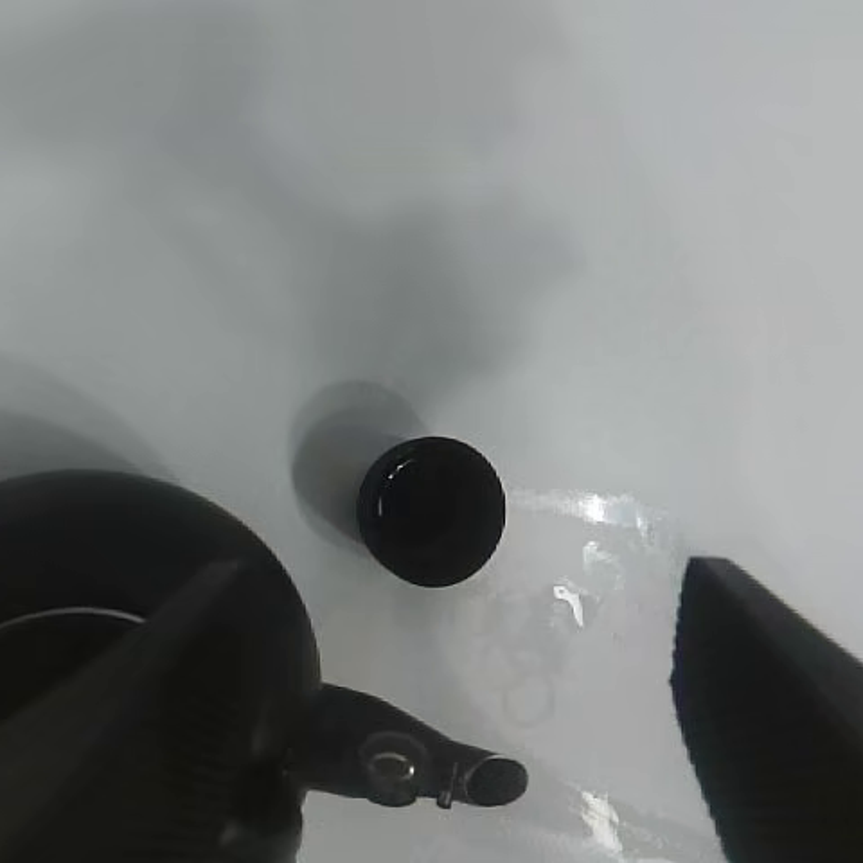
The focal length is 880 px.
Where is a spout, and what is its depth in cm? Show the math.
Pixel: (362, 747)
Endpoints: (301, 733), (528, 780)
Size in pixels = √((528 - 301)² + (780 - 733)²) = 232 px
True size ≈ 6.3 cm
Distance = focal length × true size / size in pixels = 880 × 6.3 / 232 = 23.9 cm
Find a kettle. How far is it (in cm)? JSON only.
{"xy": [110, 696], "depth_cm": 8.3}
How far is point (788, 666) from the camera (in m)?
0.089
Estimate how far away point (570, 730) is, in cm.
34.0
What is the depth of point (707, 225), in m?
0.387
